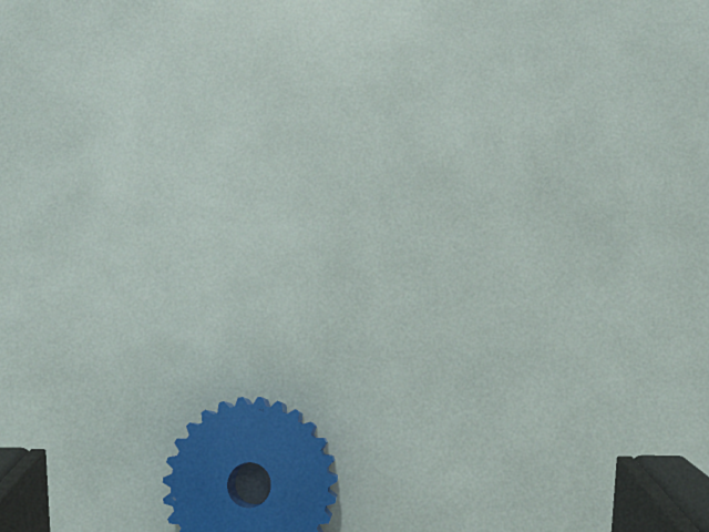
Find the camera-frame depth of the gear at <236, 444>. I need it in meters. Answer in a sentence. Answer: In this image, the depth of the gear at <236, 444> is roughly 0.177 m.
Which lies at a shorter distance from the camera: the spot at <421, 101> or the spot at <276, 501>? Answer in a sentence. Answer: Looking at the spot at <421, 101> and the spot at <276, 501>, what sits nearer the lens is the spot at <276, 501>.
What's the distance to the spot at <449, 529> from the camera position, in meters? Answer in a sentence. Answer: The distance between the lens and the spot at <449, 529> is 0.184 m.
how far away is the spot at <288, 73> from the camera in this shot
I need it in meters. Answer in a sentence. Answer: The spot at <288, 73> sits 0.208 m from the camera.
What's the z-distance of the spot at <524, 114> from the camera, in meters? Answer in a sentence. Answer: Looking through the camera, the spot at <524, 114> is about 0.205 m away.
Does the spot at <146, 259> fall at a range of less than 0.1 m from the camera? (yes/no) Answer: No
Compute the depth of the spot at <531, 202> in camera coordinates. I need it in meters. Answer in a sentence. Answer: The estimated depth of the spot at <531, 202> from the camera is 0.200 m.
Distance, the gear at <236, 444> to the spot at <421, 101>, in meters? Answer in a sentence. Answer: Between the gear at <236, 444> and the spot at <421, 101>, the distance is 0.096 m.
